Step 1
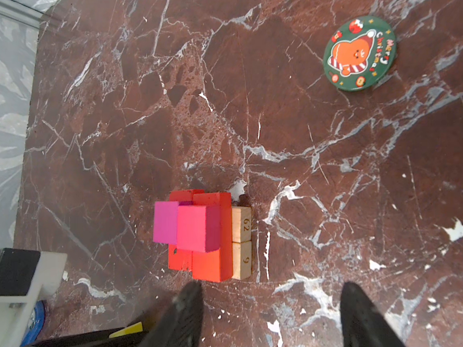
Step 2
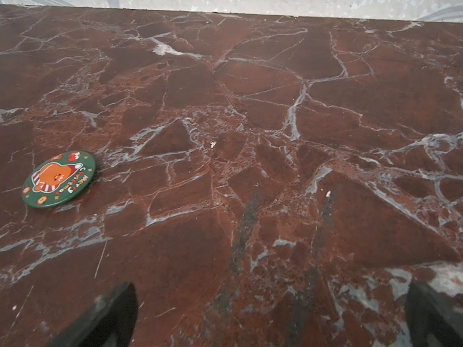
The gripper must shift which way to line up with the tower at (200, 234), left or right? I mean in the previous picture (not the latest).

Left

